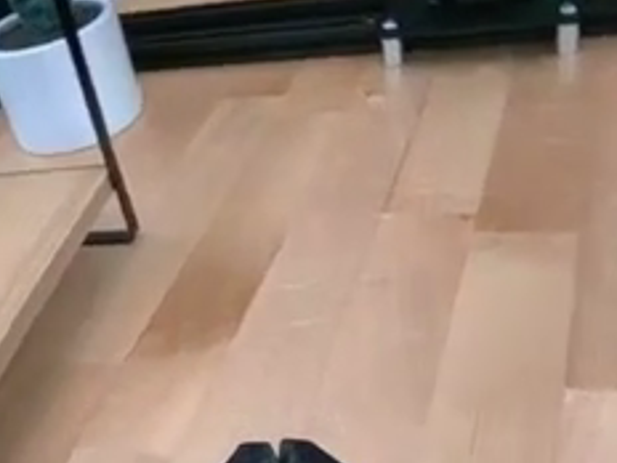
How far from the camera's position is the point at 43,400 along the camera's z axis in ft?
1.237

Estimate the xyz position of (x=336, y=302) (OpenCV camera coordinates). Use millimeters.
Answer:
(12, 33, 403)

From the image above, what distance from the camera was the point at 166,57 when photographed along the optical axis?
679 mm

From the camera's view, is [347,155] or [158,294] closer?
[158,294]

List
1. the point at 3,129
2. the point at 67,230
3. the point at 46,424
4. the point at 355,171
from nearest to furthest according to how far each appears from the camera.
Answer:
the point at 46,424 → the point at 67,230 → the point at 355,171 → the point at 3,129

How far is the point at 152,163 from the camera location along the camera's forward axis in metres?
0.549

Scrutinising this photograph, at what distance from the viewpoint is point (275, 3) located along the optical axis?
0.692 meters

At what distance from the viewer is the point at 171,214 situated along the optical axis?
49.5cm

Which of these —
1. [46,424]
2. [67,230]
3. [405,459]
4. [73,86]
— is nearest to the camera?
[405,459]

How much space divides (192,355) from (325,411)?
0.075 metres

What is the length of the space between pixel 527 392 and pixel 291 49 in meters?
0.380

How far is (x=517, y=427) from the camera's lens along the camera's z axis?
322 mm

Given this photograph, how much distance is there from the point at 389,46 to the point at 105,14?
19.0 centimetres

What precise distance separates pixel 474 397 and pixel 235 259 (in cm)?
15.5

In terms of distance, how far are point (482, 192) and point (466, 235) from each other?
1.49 inches

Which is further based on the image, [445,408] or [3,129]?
[3,129]

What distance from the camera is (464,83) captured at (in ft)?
1.850

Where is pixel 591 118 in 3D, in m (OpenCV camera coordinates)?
(0.150, -0.059, 0.501)

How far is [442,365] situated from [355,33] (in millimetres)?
337

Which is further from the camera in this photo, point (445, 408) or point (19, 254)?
point (19, 254)

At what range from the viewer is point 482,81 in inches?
22.02

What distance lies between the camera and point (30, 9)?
1.859 ft

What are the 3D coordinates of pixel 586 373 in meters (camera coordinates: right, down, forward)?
(0.104, 0.055, 0.340)
